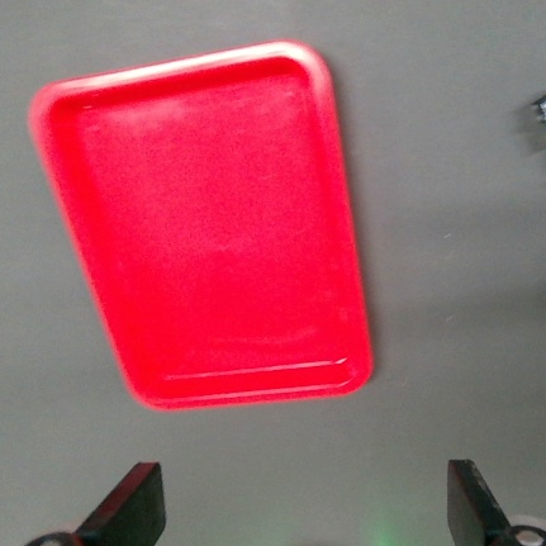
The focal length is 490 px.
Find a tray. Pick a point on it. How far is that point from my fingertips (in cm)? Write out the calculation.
Where the fingertips would meet: at (307, 493), depth ≈ 16.4 cm
Tray: at (208, 226), depth ≈ 48.4 cm
Forward = object depth - fingertip depth = 48.4 - 16.4 = 32.0 cm
Right of the fingertips ≈ -11.8 cm
Down from the fingertips ≈ -14.3 cm
Total distance = sqrt(forward^2 + right^2 + down^2) = sqrt(32.0^2 + (-11.8)^2 + (-14.3)^2) = 37.0 cm
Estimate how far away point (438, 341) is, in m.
0.513
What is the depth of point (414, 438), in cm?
56.2
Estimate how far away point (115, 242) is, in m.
0.494
